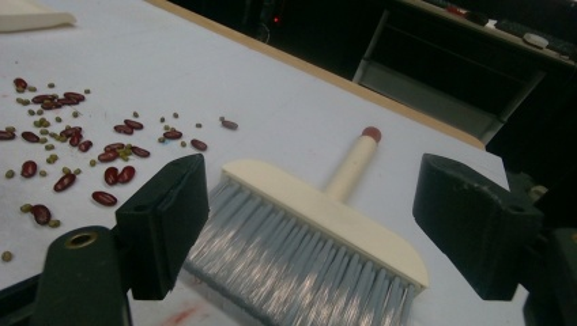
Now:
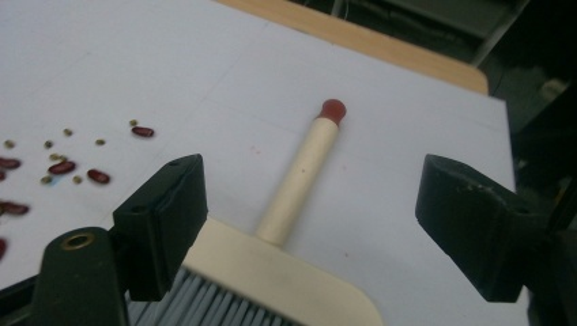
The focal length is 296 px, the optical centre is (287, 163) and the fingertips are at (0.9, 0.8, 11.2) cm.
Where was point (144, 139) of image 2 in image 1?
[230, 130]
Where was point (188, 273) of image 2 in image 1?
[273, 208]
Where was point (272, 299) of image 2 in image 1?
[342, 232]
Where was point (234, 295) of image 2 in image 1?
[309, 228]
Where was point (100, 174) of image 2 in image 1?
[200, 143]
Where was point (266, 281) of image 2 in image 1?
[335, 221]
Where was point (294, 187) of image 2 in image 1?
[349, 171]
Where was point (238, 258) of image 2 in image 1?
[313, 203]
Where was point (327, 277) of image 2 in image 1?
[381, 228]
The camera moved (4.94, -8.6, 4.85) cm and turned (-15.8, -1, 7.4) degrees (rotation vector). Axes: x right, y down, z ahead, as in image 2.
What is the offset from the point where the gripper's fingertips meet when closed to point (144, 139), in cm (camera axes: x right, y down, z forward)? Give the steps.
Match in image 1: (230, 130)
Lens distortion: small
Without the rotation = (230, 130) rotated by (15.8, 1, -7.4) degrees = (222, 51)
Parallax in y = 51 - 139 = -88 px
Pixels from centre = 51 - 163 = -112 px
Depth = (focal length × move down - pixels from centre × move ahead) / parallax = (296 × (-8.6) - (-112) × 4.85) / (-88) = (-2545.6 - (-543.2)) / (-88) = -2002.4 / (-88) = 22.8 cm
Right of the camera = (x - centre x) × depth / focal length = (144 - 287) × 22.8 / 296 = -11.0 cm
Down from the camera = (y - centre y) × depth / focal length = (139 - 163) × 22.8 / 296 = -1.8 cm
From the fingertips = (right, down, depth) - fingertips = (-11.0, -1.8, 22.8) - (0.9, 0.8, 11.2) = (-11.9, -2.6, 11.6) cm
If I closed now, would that point be between the fingertips? no
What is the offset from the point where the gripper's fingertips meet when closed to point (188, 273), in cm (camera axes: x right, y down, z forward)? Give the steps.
Match in image 1: (273, 208)
Lens distortion: small
Without the rotation = (273, 208) rotated by (15.8, 1, -7.4) degrees = (279, 127)
Parallax in y = 127 - 273 = -146 px
Pixels from centre = 127 - 163 = -36 px
Depth = (focal length × move down - pixels from centre × move ahead) / parallax = (296 × (-8.6) - (-36) × 4.85) / (-146) = (-2545.6 - (-174.6)) / (-146) = -2371 / (-146) = 16.2 cm
Right of the camera = (x - centre x) × depth / focal length = (188 - 287) × 16.2 / 296 = -5.4 cm
Down from the camera = (y - centre y) × depth / focal length = (273 - 163) × 16.2 / 296 = 6.0 cm
From the fingertips = (right, down, depth) - fingertips = (-5.4, 6.0, 16.2) - (0.9, 0.8, 11.2) = (-6.3, 5.2, 5.0) cm
If I closed now, would that point be between the fingertips? no
